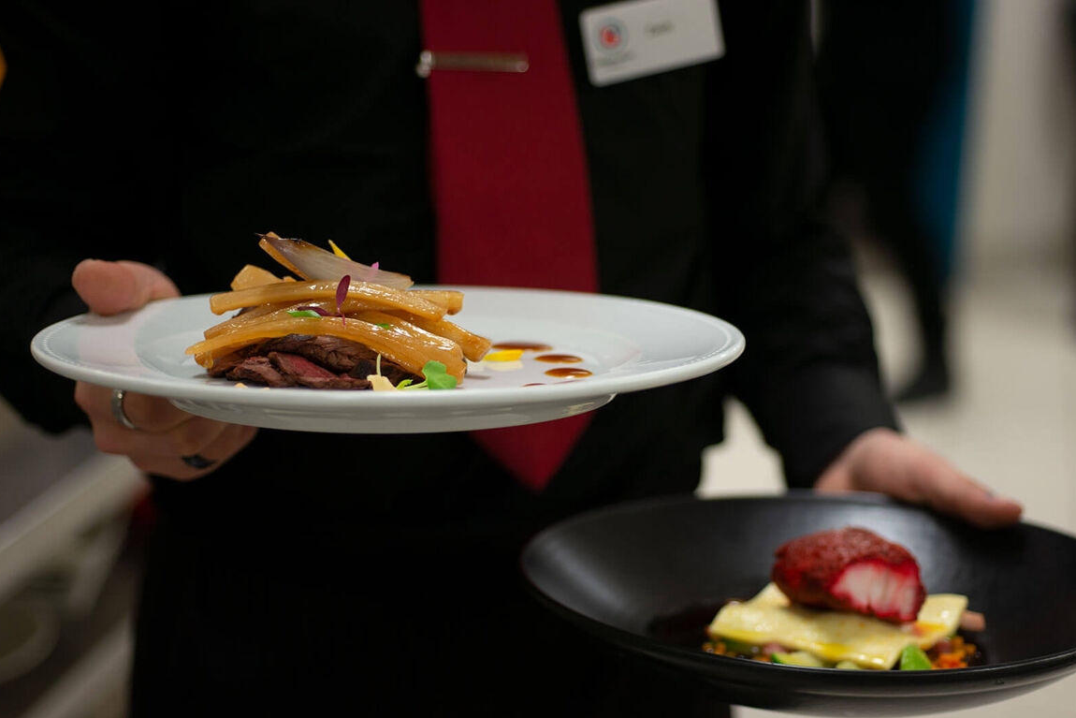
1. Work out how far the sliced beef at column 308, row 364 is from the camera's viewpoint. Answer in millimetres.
660 mm.
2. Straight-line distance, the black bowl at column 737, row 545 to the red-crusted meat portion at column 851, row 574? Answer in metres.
0.078 m.
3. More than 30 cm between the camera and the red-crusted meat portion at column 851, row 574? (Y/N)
Y.
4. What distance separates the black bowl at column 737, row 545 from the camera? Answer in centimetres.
83.6 cm.
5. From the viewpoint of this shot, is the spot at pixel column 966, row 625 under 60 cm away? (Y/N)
N.
